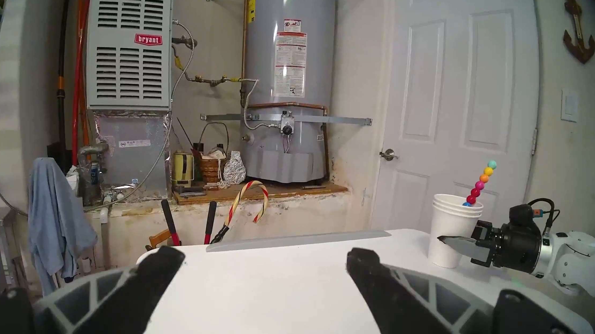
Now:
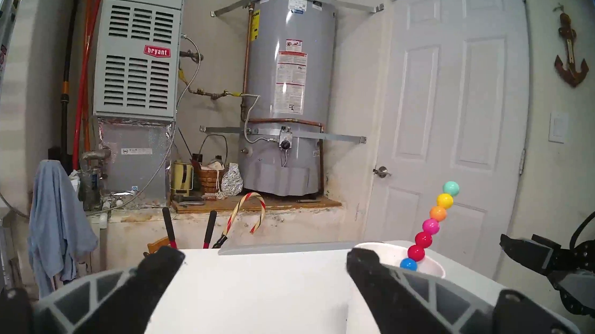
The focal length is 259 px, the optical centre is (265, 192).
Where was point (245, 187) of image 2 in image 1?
[248, 175]
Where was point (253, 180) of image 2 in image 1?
[256, 167]
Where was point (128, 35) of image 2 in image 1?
[118, 25]
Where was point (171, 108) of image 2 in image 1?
[166, 97]
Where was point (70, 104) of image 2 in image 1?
[66, 99]
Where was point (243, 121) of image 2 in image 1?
[243, 107]
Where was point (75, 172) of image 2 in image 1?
[74, 168]
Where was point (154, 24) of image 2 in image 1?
[144, 12]
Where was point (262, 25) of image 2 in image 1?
[258, 6]
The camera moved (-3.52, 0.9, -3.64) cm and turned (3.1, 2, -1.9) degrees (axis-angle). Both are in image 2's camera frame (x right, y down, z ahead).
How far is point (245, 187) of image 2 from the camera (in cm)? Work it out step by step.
Match in image 1: (248, 175)
Lens distortion: small
Without the rotation = (248, 175) rotated by (-3.1, -2, 1.9) degrees = (239, 188)
Disparity in x = 239 - 245 = -6 px, too small to triangulate
Depth by eye ≈ 180.7 cm
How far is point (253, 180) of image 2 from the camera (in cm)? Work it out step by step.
Match in image 1: (256, 167)
Lens distortion: small
Without the rotation = (256, 167) rotated by (-3.1, -2, 1.9) degrees = (248, 181)
Disparity in x = 248 - 253 = -5 px, too small to triangulate
Depth by eye ≈ 172.4 cm
